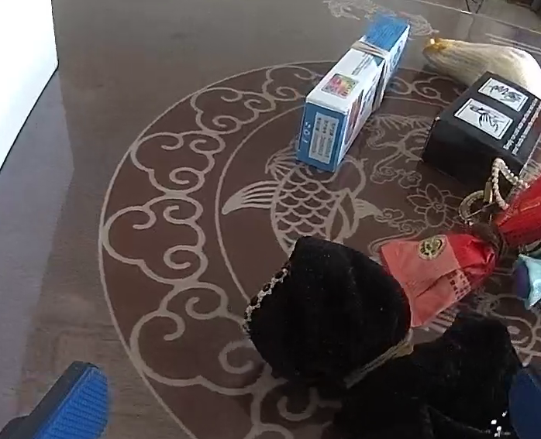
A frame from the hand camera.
What's the camera's distance to the blue-and-white carton at pixel x=354, y=93 (centimetres)?
24.1 cm.
How far apart, point to point, are the black box at pixel x=490, y=128 and the pale pouch at pixel x=490, y=62 (centimetres)?
10.1 cm.
camera to the black box at pixel x=490, y=128 longer than camera to the pale pouch at pixel x=490, y=62?
No.
Which is farther from the spot the photo was taken from, the red pouch at pixel x=435, y=271 or the patterned round table at pixel x=180, y=190?
The patterned round table.
How far off is the black velvet bow at pixel x=381, y=360 from whoever took this picture (centimetres)?
15.2 cm.
Checking: how far is the point at x=26, y=339 from my camera right now (centimetres)?
17.1 cm.
Need depth of the point at x=55, y=303 from the camera. Give it in centimetres.
18.5 cm.
